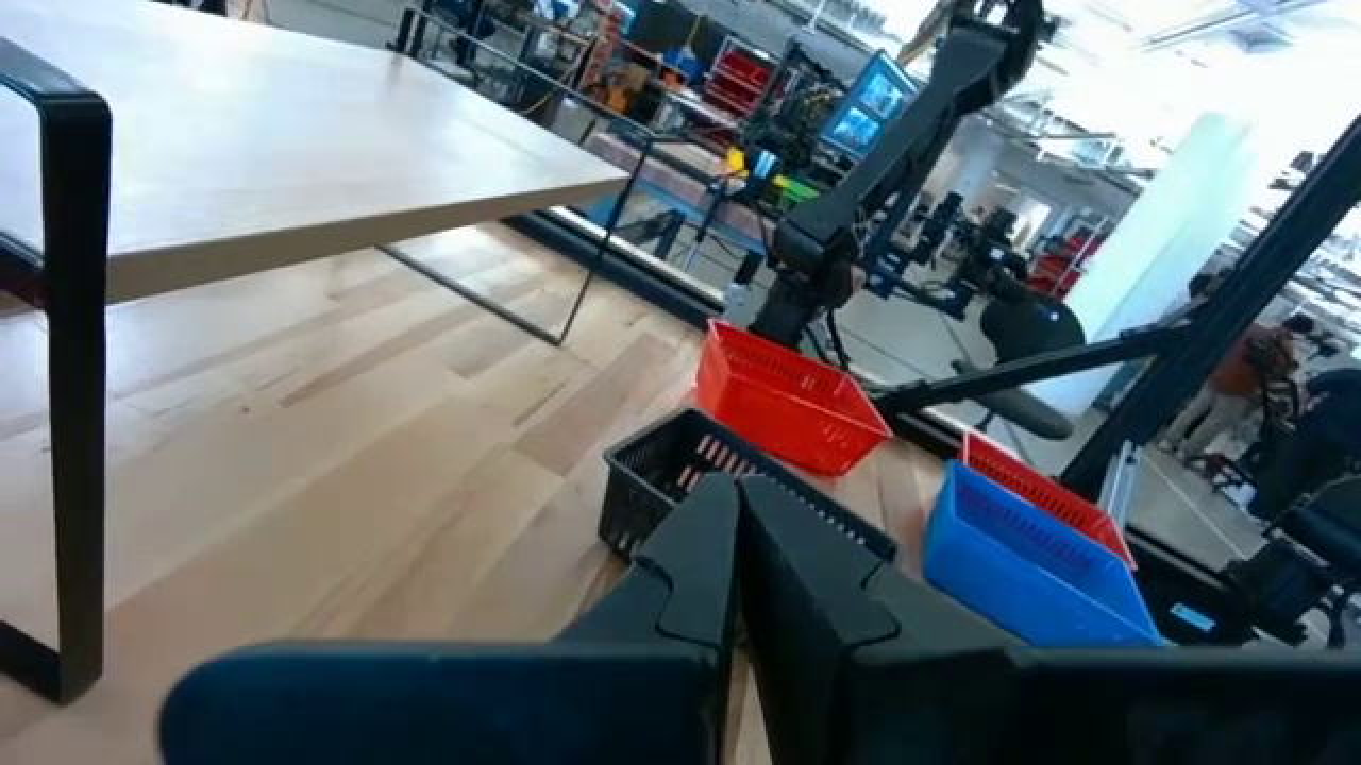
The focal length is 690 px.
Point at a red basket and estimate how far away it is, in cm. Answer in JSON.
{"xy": [792, 402], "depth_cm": 54.4}
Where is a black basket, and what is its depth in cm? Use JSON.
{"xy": [683, 447], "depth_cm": 43.8}
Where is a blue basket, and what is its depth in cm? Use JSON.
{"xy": [1013, 562], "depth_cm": 46.8}
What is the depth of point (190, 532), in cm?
26.6
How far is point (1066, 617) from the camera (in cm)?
46.7
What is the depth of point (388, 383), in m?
0.41
